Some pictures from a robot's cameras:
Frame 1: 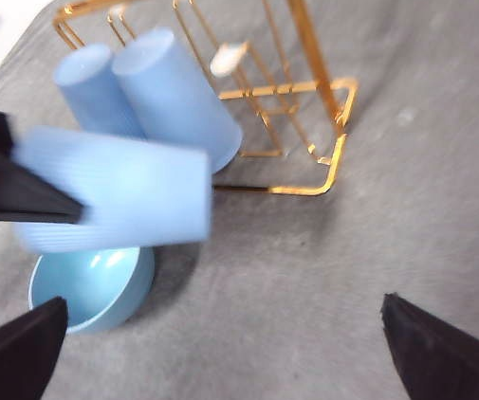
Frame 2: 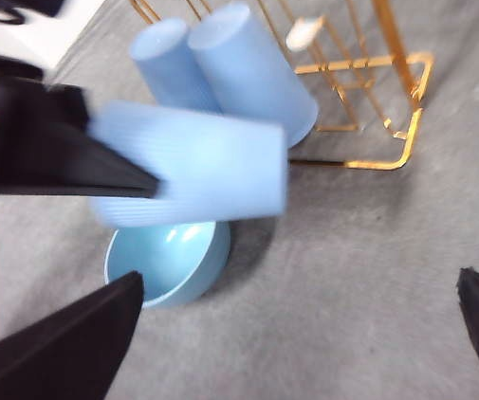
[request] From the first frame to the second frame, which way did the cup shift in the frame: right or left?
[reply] right
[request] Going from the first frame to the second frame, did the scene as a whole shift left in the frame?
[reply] no
